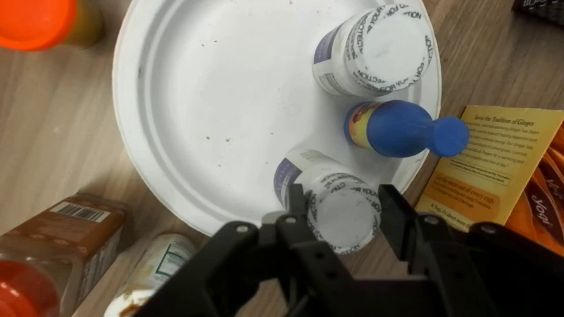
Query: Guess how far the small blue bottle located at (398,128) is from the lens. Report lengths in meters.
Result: 0.16
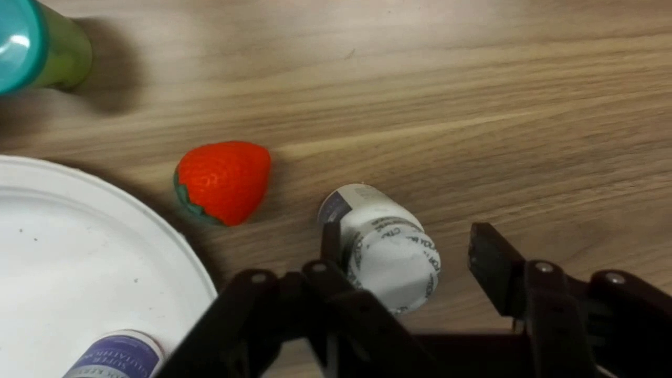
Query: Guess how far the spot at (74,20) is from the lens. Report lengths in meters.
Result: 0.20
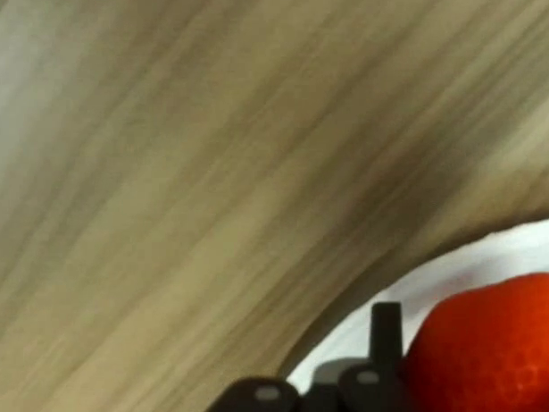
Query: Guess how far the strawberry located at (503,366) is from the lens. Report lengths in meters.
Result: 0.13
